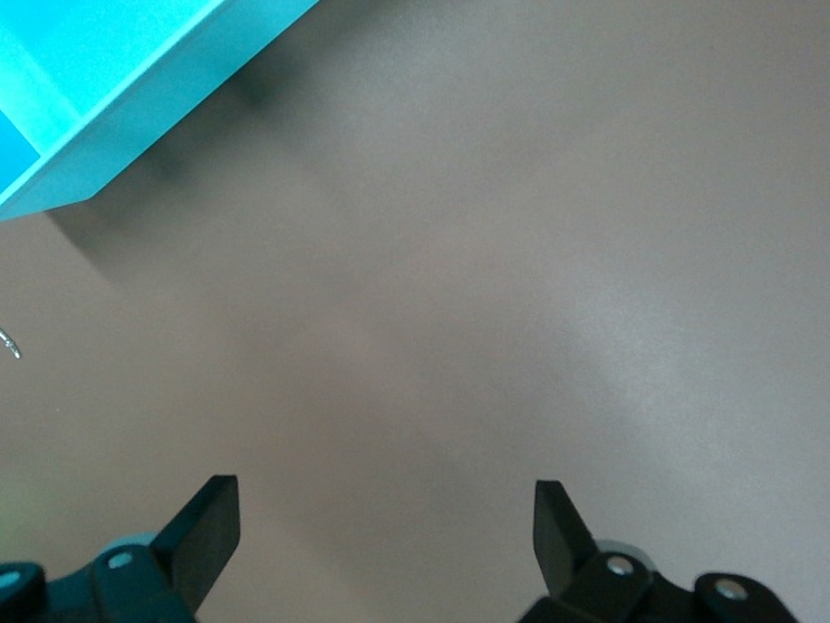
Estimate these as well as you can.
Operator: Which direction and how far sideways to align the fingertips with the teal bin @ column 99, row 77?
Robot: Left by 20.1 centimeters.
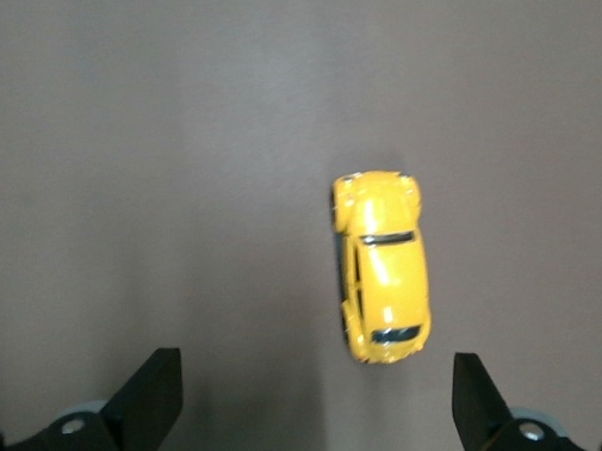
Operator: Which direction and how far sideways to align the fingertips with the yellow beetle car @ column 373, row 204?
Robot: Right by 2.4 centimeters.
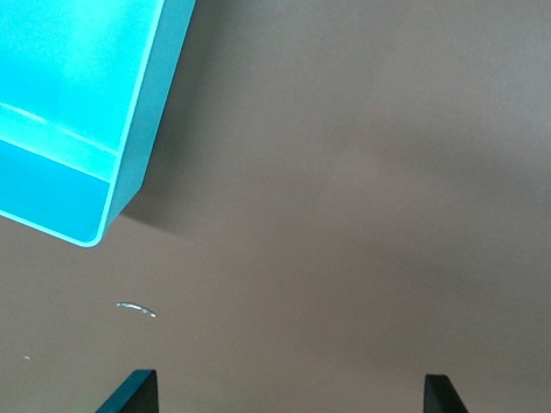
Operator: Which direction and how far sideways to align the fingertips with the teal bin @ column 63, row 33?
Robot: Left by 20.8 centimeters.
